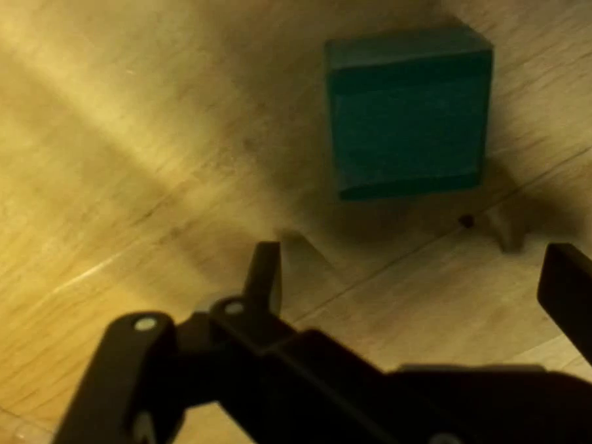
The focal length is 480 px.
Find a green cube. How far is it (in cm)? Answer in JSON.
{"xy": [410, 125], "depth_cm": 12.0}
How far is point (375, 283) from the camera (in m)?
0.186
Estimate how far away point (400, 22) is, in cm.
13.7
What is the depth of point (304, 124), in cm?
15.2
